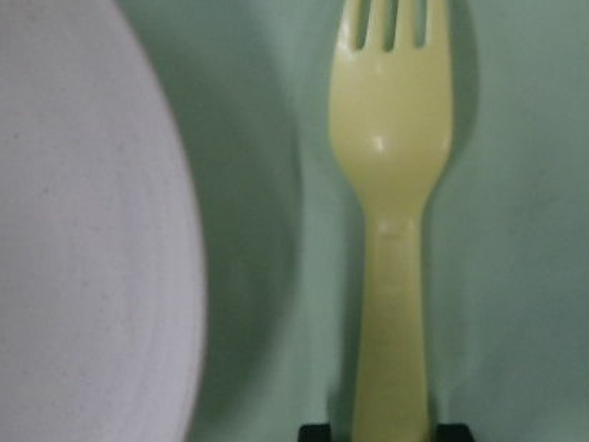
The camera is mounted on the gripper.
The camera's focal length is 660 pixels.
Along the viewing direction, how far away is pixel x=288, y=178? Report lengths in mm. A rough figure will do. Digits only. 151
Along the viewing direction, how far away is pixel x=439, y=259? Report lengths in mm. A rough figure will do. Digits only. 148
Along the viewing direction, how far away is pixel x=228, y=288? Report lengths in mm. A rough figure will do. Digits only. 158
